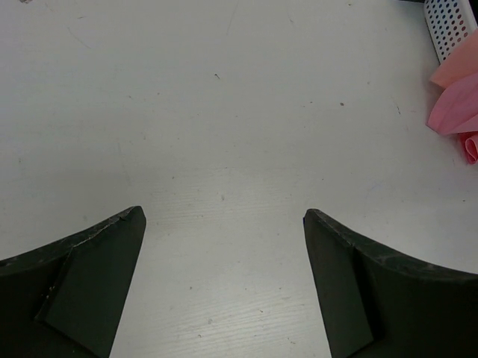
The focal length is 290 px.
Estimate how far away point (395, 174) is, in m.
0.467
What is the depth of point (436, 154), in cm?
49.9
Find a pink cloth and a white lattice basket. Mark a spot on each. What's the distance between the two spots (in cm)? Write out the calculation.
Pink cloth: pixel (453, 115), depth ≈ 48.6 cm
White lattice basket: pixel (450, 18), depth ≈ 50.7 cm
Gap in the image plane ≈ 17.4 cm
Depth gap = 50.7 − 48.6 = 2.1 cm
Straight-line distance = √(gap in the image plane² + depth gap²) = √(17.4² + 2.1²) = 17.5 cm
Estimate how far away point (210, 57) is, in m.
0.430
